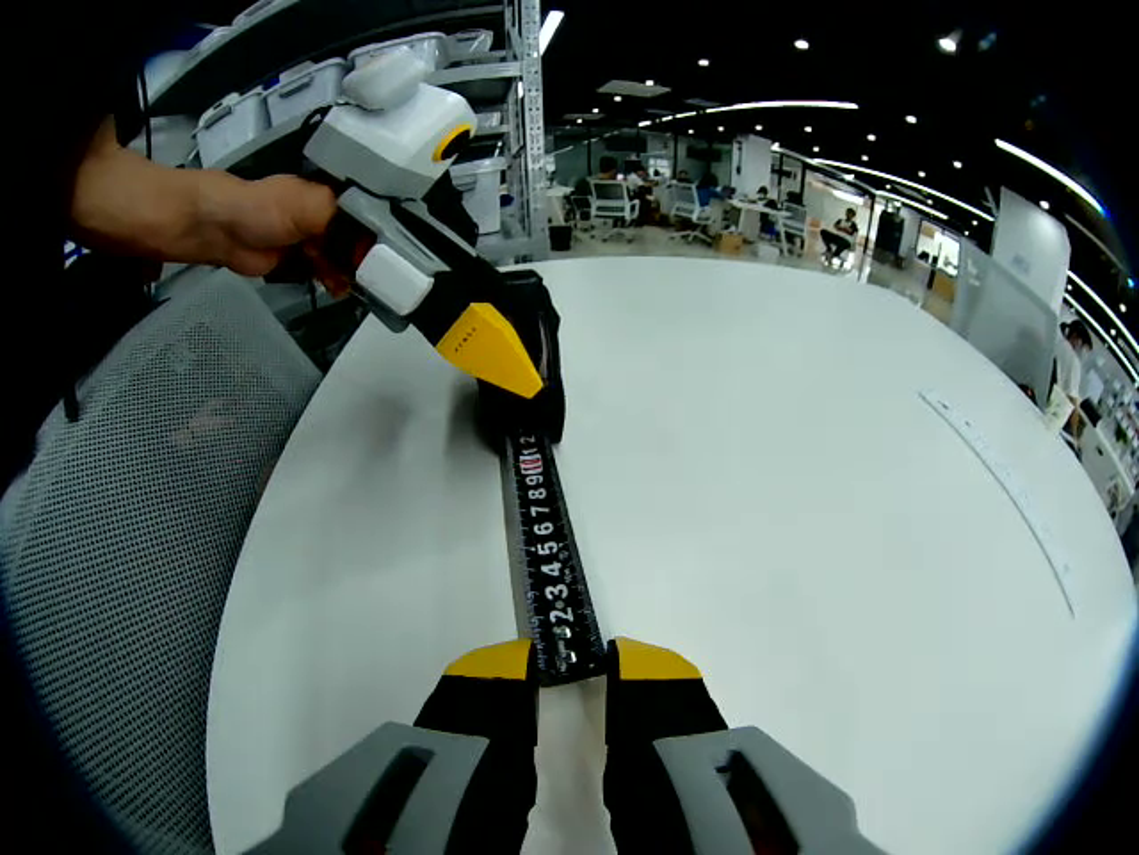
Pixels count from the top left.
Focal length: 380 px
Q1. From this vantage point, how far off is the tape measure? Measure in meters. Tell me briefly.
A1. It's roughly 0.109 m from the lens.

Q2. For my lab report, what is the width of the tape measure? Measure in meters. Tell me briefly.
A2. Looks like 0.024 m.

